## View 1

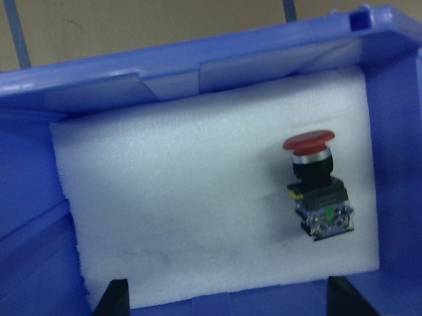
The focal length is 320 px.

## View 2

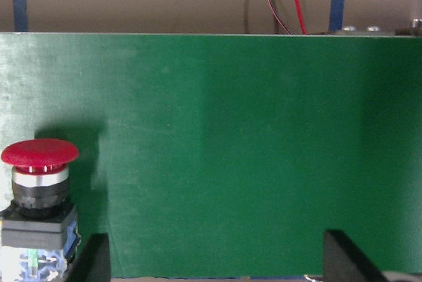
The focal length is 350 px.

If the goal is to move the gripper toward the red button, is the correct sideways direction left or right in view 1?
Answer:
right
